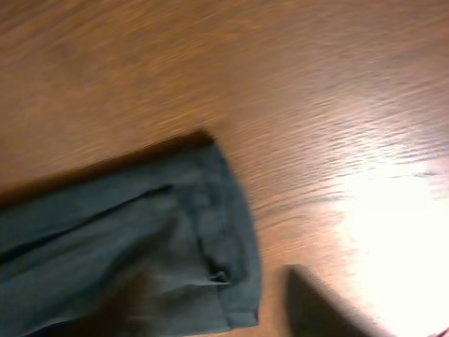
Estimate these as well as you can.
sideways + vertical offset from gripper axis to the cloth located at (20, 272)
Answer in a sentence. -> In the gripper's own frame, pointing the fingers straight at the cloth located at (20, 272) calls for a shift of 150 millimetres to the left and 97 millimetres down.
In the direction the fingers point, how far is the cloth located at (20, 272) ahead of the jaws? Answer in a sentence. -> Only counting the approach direction, the cloth located at (20, 272) is forward of the fingertip plane by 102 millimetres.
